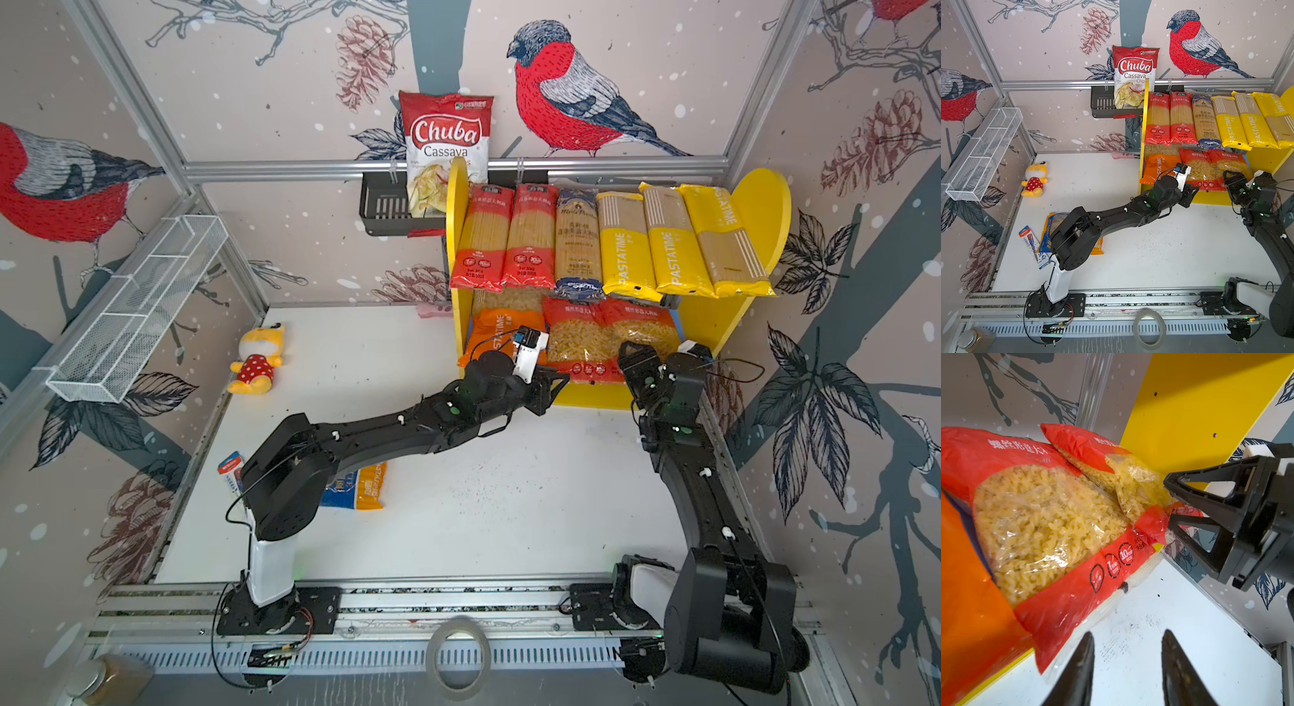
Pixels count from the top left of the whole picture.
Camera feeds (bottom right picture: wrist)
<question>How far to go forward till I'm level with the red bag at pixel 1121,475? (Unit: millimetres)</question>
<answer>I'd say 175 millimetres.</answer>
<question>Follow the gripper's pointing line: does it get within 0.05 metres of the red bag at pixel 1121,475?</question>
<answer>yes</answer>
